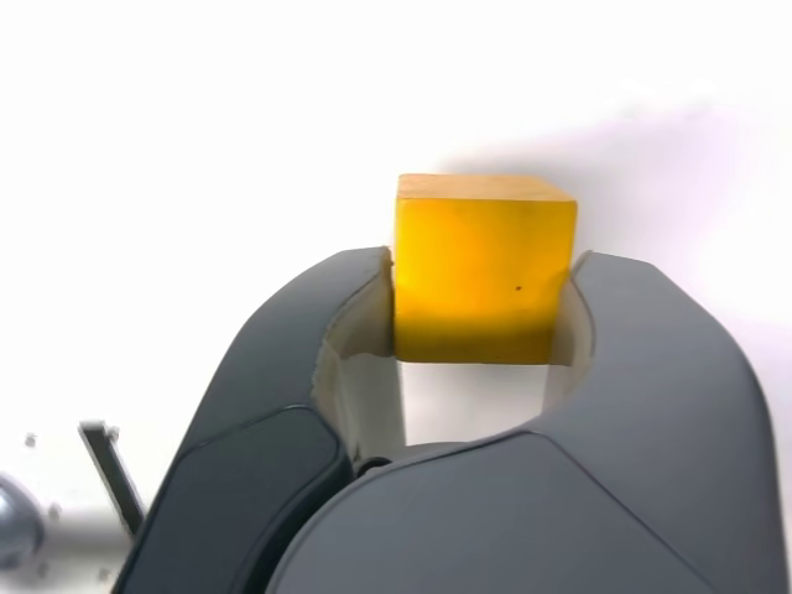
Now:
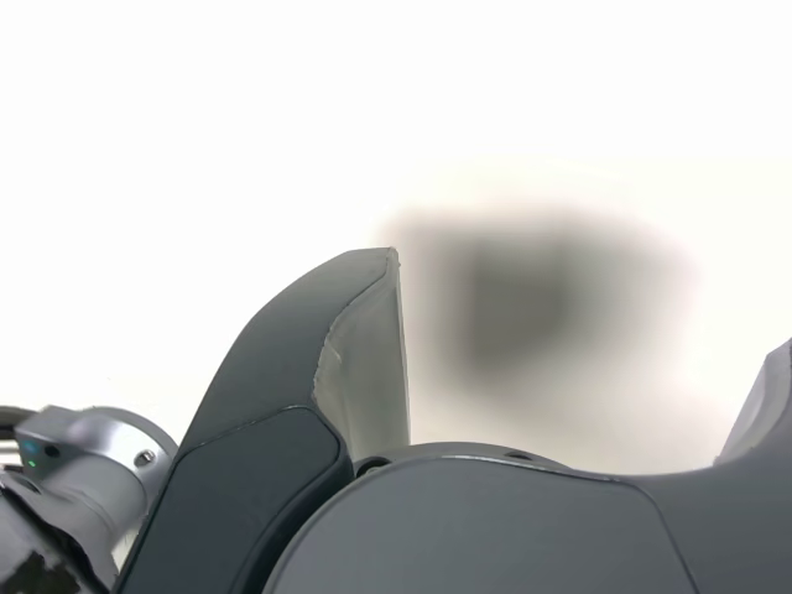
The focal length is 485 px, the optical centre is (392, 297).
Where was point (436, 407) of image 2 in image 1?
[201, 378]
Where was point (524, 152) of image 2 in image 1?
[144, 109]
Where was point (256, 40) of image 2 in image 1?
out of view
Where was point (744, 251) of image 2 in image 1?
[382, 137]
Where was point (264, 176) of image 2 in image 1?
out of view
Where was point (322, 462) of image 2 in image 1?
on the gripper
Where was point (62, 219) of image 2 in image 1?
out of view
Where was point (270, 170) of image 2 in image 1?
out of view
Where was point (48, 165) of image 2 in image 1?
out of view
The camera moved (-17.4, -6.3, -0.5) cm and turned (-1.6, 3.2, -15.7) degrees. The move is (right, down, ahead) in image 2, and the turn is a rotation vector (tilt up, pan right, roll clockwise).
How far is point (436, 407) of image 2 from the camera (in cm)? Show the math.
In image 1: (201, 378)
Lens distortion: small
With the camera's turn undone = (201, 378) rotated by (1.6, -3.2, 15.7) degrees = (156, 307)
Shift in x = 156 − 436 = -280 px
Pixels from centre = 156 − 392 = -236 px
Depth = (focal length × move right − pixels from centre × move ahead) ÷ shift = (485 × (-17.4) − (-236) × (-0.5)) ÷ (-280) = (-8439 − 118) ÷ (-280) = -8557 ÷ (-280) = 30.6 cm
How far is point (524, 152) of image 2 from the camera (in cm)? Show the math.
In image 1: (144, 109)
Lens distortion: small
With the camera's turn undone = (144, 109) rotated by (1.6, -3.2, 15.7) degrees = (171, 21)
Shift in x = 171 − 524 = -353 px
Pixels from centre = 171 − 392 = -221 px
Depth = (focal length × move right − pixels from centre × move ahead) ÷ shift = (485 × (-17.4) − (-221) × (-0.5)) ÷ (-353) = (-8439 − 110.5) ÷ (-353) = -8549.5 ÷ (-353) = 24.2 cm
